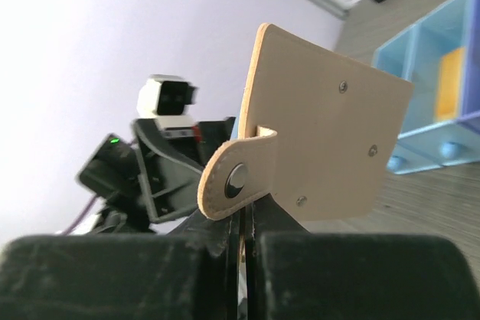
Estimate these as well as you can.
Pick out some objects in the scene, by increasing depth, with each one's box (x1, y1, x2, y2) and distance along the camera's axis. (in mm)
- black plastic object: [132, 119, 204, 224], 304 mm
- black plastic object: [156, 80, 197, 116], 378 mm
- orange box: [435, 47, 465, 122], 386 mm
- black plastic object: [77, 134, 145, 217], 386 mm

